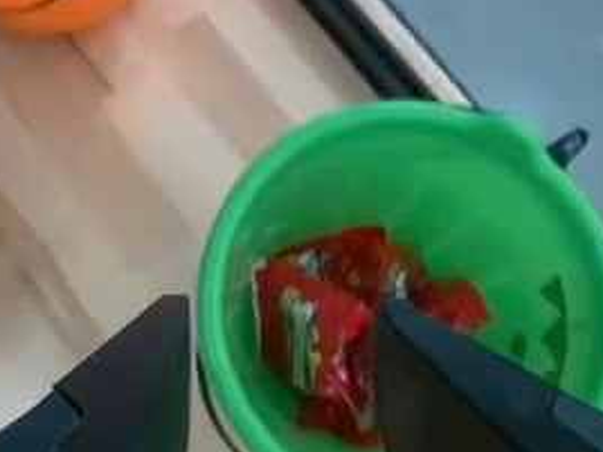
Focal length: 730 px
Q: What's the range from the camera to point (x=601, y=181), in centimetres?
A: That's 137.5 centimetres.
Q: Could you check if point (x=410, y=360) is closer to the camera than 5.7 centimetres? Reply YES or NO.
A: NO.
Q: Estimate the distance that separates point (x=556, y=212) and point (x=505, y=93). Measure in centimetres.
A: Around 114.0 centimetres, point to point.
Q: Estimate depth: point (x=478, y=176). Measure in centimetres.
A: It's about 32.9 centimetres away.
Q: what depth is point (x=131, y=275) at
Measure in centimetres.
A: I'd say 40.8 centimetres.
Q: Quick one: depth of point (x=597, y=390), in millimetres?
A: 294 millimetres.
